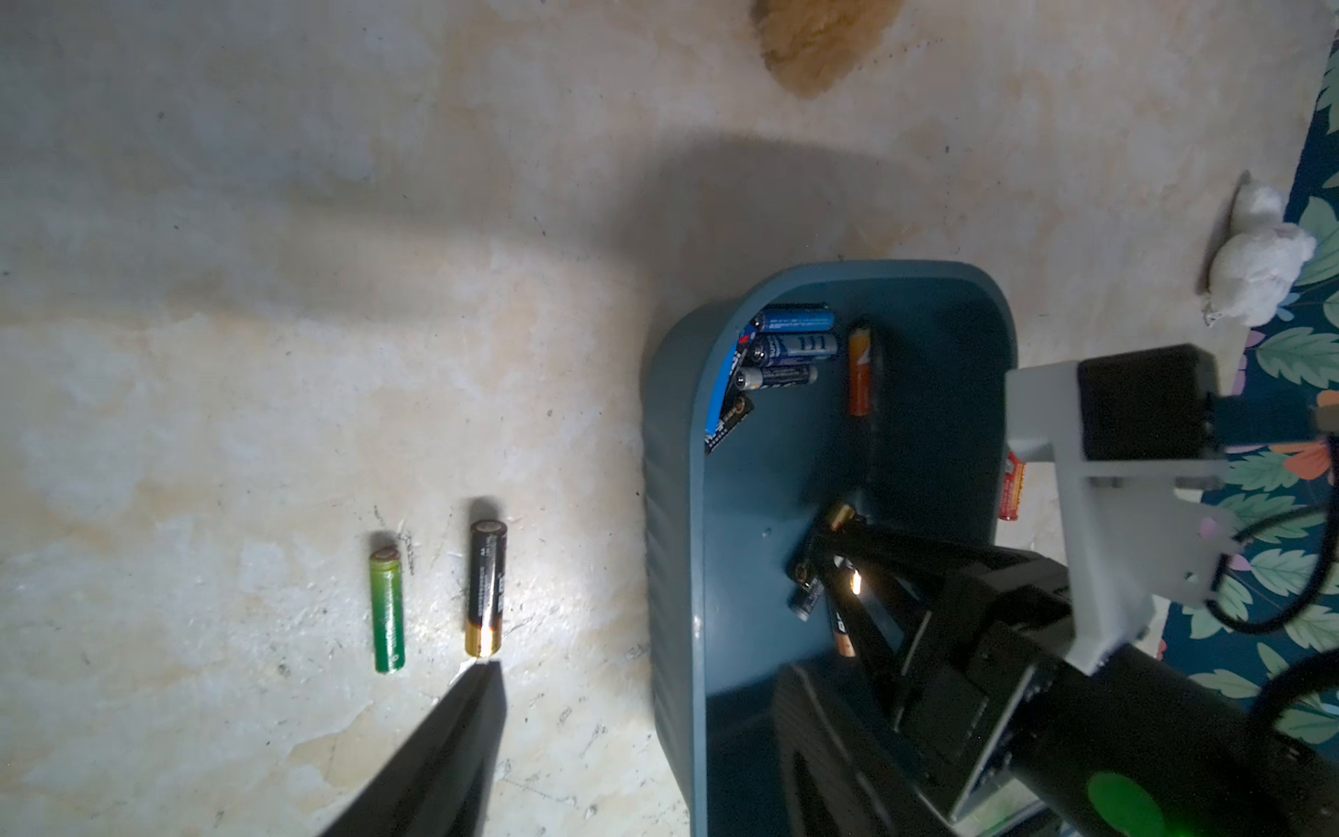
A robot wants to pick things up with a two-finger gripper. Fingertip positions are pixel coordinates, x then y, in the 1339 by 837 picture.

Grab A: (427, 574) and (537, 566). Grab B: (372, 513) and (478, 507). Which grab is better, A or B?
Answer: A

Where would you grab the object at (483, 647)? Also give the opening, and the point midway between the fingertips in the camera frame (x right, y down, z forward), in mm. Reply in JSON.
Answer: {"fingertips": [[436, 588], [529, 578]], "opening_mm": 35, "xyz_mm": [-67, 61, 187]}

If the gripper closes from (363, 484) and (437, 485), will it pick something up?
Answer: No

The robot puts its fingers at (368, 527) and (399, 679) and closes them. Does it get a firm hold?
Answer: Yes

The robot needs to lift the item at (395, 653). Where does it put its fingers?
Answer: [[337, 613], [435, 598]]

